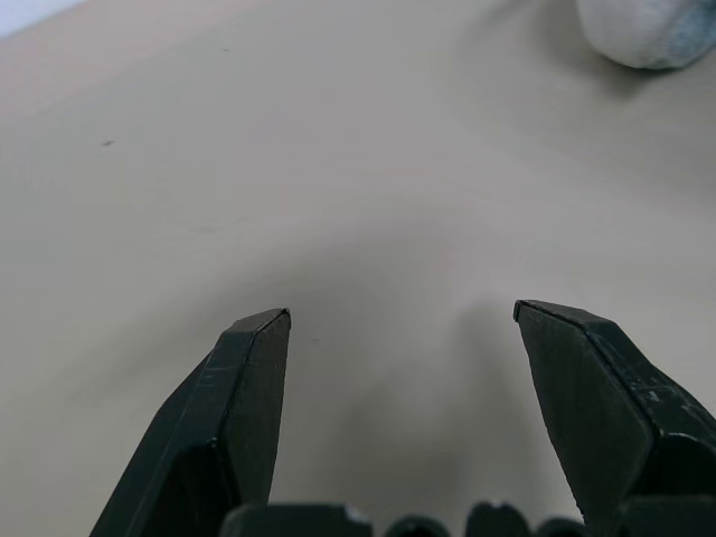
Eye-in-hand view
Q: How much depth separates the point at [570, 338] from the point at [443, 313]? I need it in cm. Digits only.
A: 4.2
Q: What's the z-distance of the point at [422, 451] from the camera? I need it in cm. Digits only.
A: 10.0
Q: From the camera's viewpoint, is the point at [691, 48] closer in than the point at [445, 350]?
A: No.
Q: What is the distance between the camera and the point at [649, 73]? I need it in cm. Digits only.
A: 17.0
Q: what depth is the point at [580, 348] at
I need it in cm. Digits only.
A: 7.6
